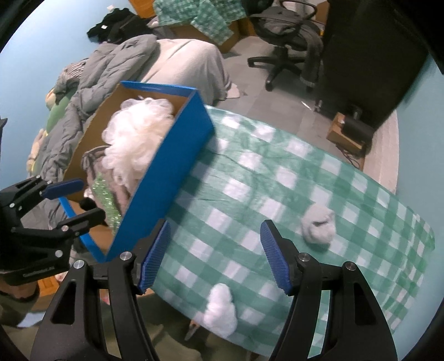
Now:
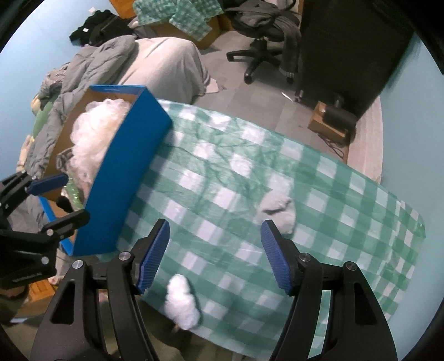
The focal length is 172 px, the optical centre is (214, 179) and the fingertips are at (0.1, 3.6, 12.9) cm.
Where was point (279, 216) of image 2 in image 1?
[325, 227]
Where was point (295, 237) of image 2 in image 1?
[332, 246]
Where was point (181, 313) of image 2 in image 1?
[221, 321]
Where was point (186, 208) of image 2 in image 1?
[231, 218]
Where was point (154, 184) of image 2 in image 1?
[196, 191]
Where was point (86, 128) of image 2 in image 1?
[128, 127]
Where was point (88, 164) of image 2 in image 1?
[126, 166]
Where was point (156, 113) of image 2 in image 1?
[201, 118]
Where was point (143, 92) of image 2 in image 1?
[195, 95]
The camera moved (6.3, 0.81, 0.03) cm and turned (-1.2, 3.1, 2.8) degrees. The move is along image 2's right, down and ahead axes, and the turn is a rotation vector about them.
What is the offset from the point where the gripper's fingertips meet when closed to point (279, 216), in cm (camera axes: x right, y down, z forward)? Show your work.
Match in image 1: (325, 227)
Lens distortion: too large to triangulate
Depth ≈ 20.7 cm
Right of the camera ≈ 8.5 cm
Down from the camera ≈ 4.7 cm
From the fingertips = (right, down, depth) - fingertips = (8.5, 4.7, 20.7) - (0.1, 3.6, 12.9) = (8.4, 1.1, 7.8) cm
Between the fingers? no
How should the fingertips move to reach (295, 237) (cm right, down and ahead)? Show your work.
Match in image 1: (332, 246)
Lens distortion: too large to triangulate
Depth ≈ 23.3 cm
Right of the camera ≈ 12.6 cm
Down from the camera ≈ 8.9 cm
From the fingertips = (right, down, depth) - fingertips = (12.6, 8.9, 23.3) - (0.1, 3.6, 12.9) = (12.5, 5.3, 10.4) cm
Between the fingers? no
